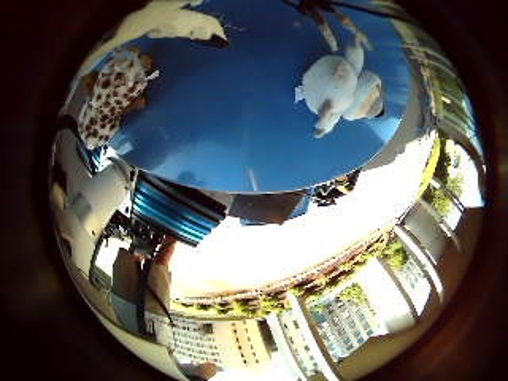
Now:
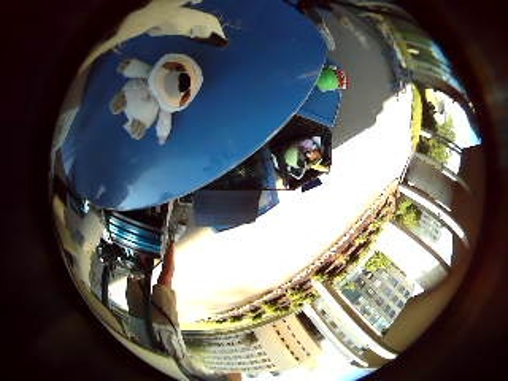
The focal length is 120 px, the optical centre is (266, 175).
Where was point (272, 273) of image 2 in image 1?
[259, 275]
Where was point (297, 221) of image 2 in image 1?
[300, 232]
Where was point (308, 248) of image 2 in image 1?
[298, 261]
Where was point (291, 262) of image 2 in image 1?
[277, 270]
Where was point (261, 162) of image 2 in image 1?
hidden
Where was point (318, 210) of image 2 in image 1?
[320, 227]
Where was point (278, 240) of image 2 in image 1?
[276, 245]
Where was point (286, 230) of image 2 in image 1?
[287, 238]
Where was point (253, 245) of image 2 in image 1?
[253, 243]
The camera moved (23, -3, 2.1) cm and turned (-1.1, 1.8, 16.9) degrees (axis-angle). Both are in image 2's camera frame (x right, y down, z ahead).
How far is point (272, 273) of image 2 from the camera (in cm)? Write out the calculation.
Same point in image 1: (259, 275)
Lens distortion: too large to triangulate
Depth by eye ~ 224.9 cm
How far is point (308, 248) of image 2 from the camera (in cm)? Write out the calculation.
Same point in image 1: (298, 261)
Lens distortion: too large to triangulate
Depth by eye ~ 250.2 cm
